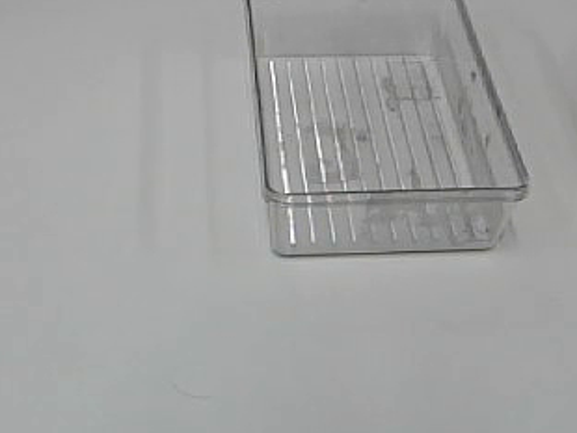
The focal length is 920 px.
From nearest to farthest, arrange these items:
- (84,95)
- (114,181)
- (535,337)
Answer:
(535,337) < (114,181) < (84,95)

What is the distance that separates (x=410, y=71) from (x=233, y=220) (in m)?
0.177

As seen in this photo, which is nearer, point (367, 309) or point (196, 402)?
point (196, 402)

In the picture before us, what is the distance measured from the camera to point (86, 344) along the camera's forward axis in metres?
0.433

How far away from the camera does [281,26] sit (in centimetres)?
59.1

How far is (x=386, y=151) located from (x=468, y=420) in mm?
185

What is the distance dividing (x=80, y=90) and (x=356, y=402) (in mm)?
270

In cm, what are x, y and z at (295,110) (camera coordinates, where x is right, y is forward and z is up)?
(0.4, 56.4, 6.5)

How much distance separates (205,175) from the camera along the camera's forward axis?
0.519 metres

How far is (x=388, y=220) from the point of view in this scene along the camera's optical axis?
0.474 metres

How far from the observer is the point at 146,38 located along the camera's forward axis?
0.605 m

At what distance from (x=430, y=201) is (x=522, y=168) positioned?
1.98 inches

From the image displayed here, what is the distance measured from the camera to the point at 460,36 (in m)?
0.556

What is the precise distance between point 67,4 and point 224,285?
0.266m

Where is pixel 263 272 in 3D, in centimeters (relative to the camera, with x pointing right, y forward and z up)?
(-1.3, 47.2, -2.9)

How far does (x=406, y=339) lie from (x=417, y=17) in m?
0.237

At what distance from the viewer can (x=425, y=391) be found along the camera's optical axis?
425 mm

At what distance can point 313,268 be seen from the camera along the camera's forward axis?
475 mm

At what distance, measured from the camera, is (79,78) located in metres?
0.573

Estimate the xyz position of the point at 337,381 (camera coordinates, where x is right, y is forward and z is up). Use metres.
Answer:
(0.023, 0.427, -0.078)

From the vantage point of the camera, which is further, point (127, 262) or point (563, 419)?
point (127, 262)

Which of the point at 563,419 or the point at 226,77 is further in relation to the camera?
the point at 226,77

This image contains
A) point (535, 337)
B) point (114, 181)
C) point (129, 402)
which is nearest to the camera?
point (129, 402)
